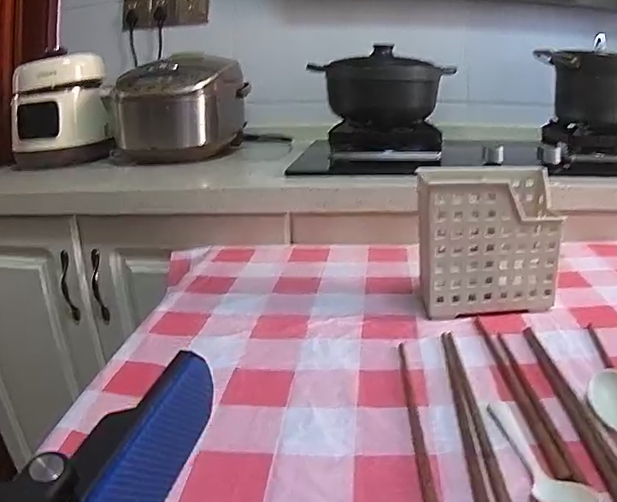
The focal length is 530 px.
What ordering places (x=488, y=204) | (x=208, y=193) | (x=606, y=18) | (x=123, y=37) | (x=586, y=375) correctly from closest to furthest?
(x=586, y=375)
(x=488, y=204)
(x=208, y=193)
(x=606, y=18)
(x=123, y=37)

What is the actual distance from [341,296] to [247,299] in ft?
0.37

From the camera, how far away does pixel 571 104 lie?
36.98 inches

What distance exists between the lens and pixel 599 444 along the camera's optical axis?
31.3 centimetres

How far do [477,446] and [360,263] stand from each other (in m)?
0.41

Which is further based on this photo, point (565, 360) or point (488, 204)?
point (488, 204)

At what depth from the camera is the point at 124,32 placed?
132.2 centimetres

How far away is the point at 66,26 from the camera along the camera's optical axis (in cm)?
133.9

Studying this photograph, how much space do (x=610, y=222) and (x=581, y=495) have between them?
60.1cm

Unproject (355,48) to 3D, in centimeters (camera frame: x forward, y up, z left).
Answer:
(126.3, 50.9, -10.7)

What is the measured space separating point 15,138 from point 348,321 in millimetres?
915

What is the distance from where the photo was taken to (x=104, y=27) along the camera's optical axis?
1326 mm

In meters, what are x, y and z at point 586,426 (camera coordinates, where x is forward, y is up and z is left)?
(0.336, -0.135, -0.198)

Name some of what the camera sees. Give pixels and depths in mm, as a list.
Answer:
- cream perforated utensil basket (488, 249): 516 mm
- red-and-white checked cloth (296, 416): 401 mm

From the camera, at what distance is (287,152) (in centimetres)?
110.8

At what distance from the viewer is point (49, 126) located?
1.03 meters

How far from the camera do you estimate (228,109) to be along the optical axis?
3.568 ft

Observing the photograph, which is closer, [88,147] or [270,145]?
[88,147]
